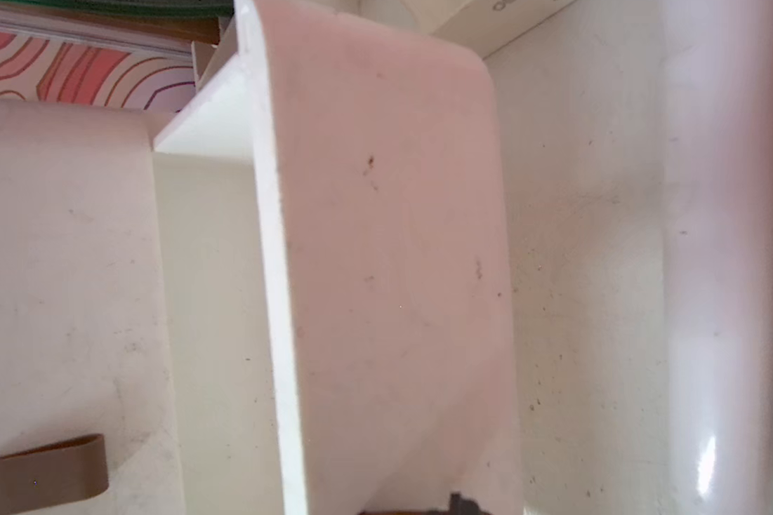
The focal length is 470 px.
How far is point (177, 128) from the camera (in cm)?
18.4
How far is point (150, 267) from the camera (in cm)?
20.5
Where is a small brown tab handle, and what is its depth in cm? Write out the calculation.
Pixel: (61, 473)
Edge pixels: (38, 447), (51, 506)
Apparent span = sqrt((51 - 38)^2 + (506 - 447)^2) = 60 px
True span: about 2.2 cm
Depth = focal length * true span / apparent span = 470 * 2.2 / 60 = 17.2 cm
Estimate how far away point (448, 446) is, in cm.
11.4
